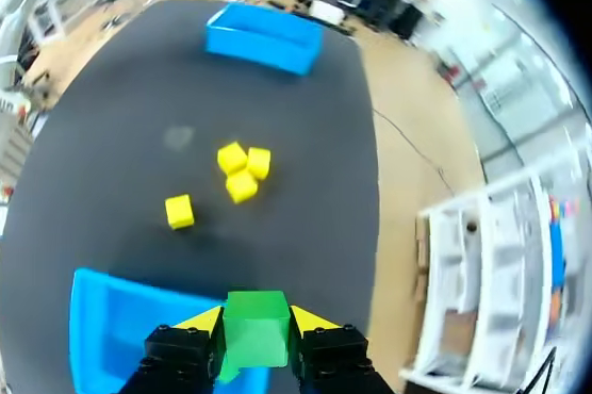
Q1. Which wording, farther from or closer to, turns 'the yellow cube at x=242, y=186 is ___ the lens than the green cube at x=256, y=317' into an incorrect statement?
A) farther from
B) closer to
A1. B

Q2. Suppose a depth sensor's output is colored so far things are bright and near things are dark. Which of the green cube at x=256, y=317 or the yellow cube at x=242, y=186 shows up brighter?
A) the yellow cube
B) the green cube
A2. A

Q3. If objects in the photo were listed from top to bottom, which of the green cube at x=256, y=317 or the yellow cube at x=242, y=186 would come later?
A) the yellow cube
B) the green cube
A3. B

